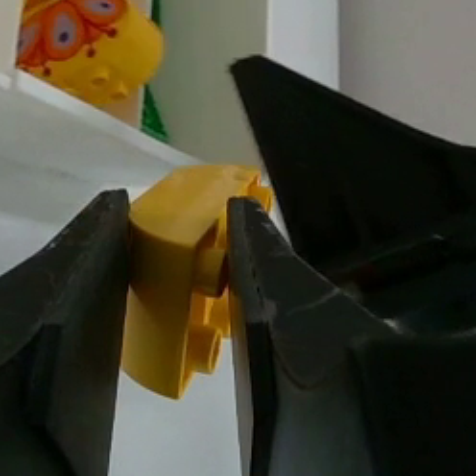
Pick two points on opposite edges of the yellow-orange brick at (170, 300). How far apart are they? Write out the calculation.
Real size ≈ 5.0 cm
Edge pixels: (143, 386), (214, 165)
Apparent size = √((214 - 143)² + (386 - 165)²) = 232 px
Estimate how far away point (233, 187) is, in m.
0.16
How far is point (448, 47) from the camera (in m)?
0.86
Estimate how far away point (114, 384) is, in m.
0.12
